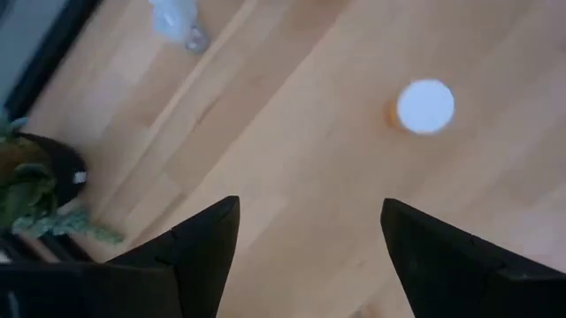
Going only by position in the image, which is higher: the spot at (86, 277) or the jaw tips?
The jaw tips are higher in the image.
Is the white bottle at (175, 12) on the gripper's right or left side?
Left, that's it.
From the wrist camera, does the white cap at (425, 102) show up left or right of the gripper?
Pretty sure it's right.
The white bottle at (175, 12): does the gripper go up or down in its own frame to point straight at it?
Shift up.
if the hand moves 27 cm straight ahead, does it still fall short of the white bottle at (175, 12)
No
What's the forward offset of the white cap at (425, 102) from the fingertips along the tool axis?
That'd be 141 mm.
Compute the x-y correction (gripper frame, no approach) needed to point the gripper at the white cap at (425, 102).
It's 105 mm right and 22 mm up in the gripper's frame.
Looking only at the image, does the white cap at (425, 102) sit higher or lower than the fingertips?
In the image, the white cap at (425, 102) appears higher than the fingertips.
